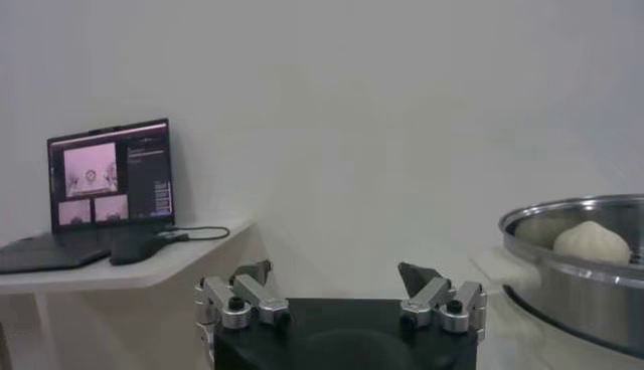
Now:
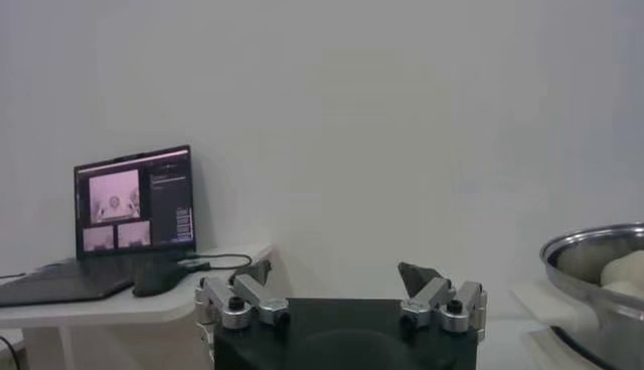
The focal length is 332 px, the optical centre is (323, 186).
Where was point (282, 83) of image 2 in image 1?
[262, 58]
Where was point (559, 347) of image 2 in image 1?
[510, 305]
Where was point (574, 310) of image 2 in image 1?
[521, 269]
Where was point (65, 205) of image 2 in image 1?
[39, 178]
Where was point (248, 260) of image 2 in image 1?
[225, 232]
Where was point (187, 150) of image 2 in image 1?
[165, 123]
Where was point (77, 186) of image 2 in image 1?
[51, 159]
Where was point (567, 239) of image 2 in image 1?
[524, 212]
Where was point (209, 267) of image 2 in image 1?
[188, 238]
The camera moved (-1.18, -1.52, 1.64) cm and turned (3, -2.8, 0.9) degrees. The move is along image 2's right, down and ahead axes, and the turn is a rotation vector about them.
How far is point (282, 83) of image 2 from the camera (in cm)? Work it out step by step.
In image 1: (262, 58)
Lens distortion: small
With the camera's turn undone = (262, 58) rotated by (-3, 2.8, -0.9) degrees = (278, 79)
Parallax in x = 278 - 282 = -4 px, too small to triangulate
Depth ≈ 77.6 cm
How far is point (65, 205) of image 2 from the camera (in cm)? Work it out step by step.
In image 1: (39, 178)
Lens distortion: small
With the camera's turn undone = (39, 178) rotated by (-3, 2.8, -0.9) degrees = (66, 200)
Parallax in y = 200 - 205 = -5 px, too small to triangulate
Depth ≈ 95.7 cm
